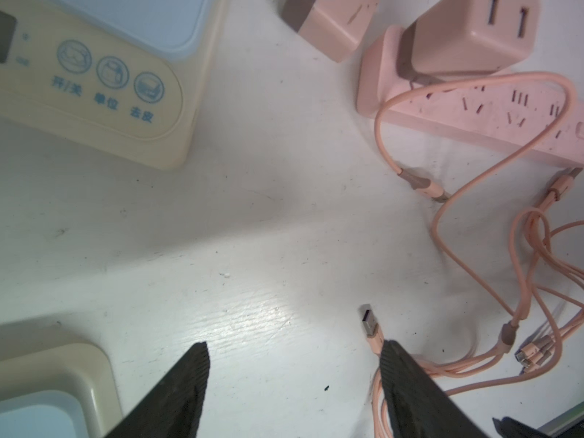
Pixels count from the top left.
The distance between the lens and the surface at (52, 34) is ten centimetres.
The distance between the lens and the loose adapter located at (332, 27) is thirteen centimetres.
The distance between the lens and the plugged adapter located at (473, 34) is ten centimetres.
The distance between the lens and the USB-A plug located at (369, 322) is eighteen centimetres.
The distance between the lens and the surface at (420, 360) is twenty-one centimetres.
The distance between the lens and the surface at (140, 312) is fifteen centimetres.
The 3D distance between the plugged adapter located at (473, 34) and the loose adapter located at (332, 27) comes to seven centimetres.
